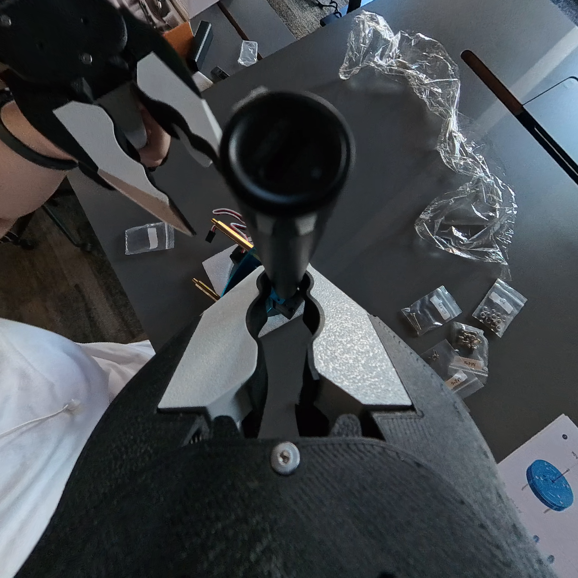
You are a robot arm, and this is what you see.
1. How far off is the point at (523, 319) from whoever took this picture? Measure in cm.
29 centimetres
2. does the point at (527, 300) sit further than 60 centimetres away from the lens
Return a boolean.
false
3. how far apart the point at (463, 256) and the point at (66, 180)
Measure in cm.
219 centimetres
